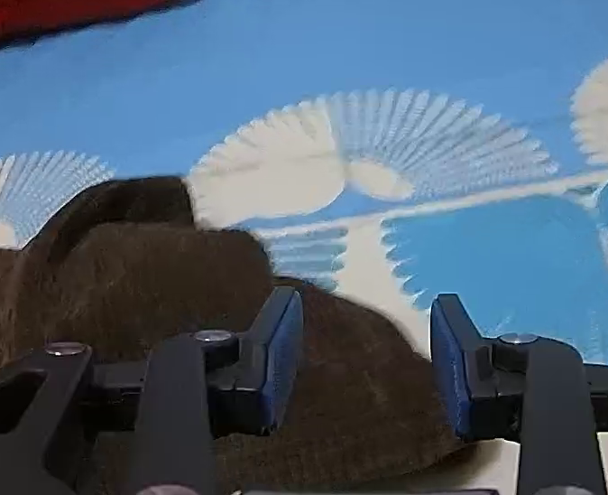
sensor-to-spot at [190, 20] distance	753 millimetres
sensor-to-spot at [151, 309] distance	357 millimetres
sensor-to-spot at [376, 343] distance	340 millimetres
